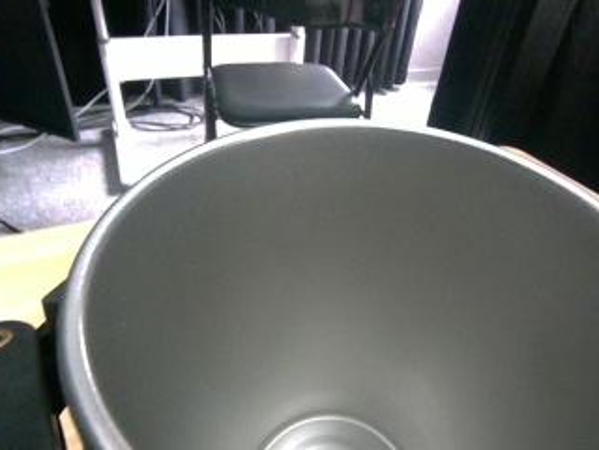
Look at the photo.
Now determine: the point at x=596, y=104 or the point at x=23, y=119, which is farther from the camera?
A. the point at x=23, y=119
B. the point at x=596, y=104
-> A. the point at x=23, y=119
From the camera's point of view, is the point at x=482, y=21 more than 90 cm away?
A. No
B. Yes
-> B. Yes
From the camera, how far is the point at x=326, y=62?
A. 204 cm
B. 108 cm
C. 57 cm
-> A. 204 cm
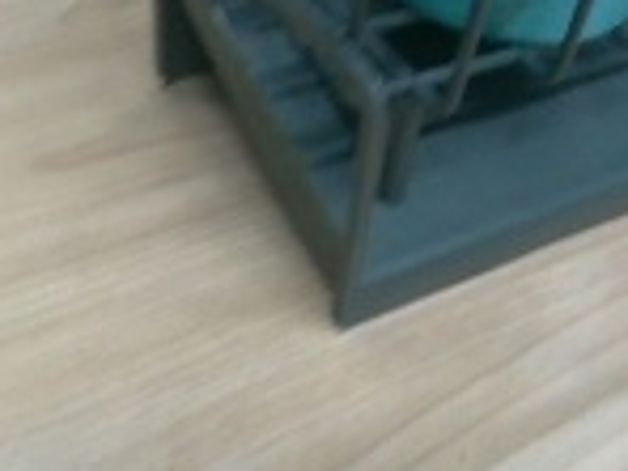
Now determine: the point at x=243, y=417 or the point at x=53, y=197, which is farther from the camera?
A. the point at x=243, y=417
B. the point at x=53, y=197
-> B. the point at x=53, y=197
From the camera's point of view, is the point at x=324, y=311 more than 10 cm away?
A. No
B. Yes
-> B. Yes
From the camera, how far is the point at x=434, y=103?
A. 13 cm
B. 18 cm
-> B. 18 cm
